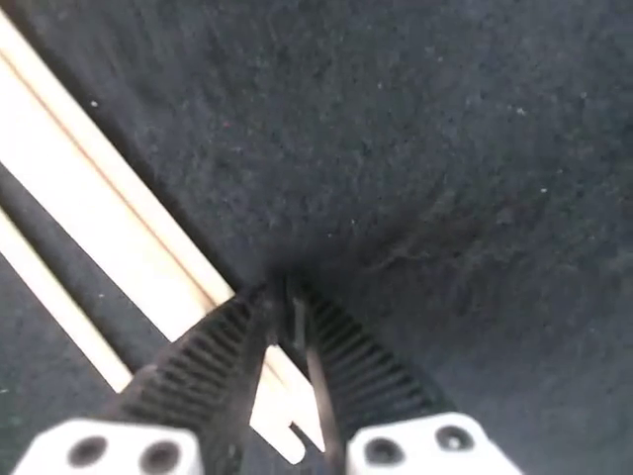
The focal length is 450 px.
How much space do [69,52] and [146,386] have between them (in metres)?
0.069

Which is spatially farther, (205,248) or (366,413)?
(205,248)

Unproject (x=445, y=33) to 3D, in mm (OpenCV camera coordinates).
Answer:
(26, -39, 88)

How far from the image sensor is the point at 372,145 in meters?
0.098

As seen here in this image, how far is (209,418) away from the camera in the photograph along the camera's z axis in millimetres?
83

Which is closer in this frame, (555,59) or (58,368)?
(555,59)

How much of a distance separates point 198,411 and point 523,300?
8.2 centimetres

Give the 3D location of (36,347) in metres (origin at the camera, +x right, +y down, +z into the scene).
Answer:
(-0.077, 0.033, 0.126)

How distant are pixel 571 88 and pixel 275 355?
94 mm

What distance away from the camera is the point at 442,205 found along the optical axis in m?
0.104

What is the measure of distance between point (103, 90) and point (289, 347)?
0.077 meters

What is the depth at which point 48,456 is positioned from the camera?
0.233 ft

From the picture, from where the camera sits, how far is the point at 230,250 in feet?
0.363

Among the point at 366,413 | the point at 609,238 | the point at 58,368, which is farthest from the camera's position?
the point at 58,368

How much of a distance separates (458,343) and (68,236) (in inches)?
4.07

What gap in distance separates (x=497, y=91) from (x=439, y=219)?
30 mm

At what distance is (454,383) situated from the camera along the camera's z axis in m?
0.126

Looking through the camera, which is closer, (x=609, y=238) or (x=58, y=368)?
(x=609, y=238)

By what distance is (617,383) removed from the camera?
0.124 meters

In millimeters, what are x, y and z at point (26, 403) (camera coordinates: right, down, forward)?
(-86, 52, 135)

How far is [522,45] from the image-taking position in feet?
0.292

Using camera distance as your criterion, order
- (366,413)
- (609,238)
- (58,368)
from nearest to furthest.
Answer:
(366,413) → (609,238) → (58,368)

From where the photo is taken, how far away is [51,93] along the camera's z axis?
0.096m
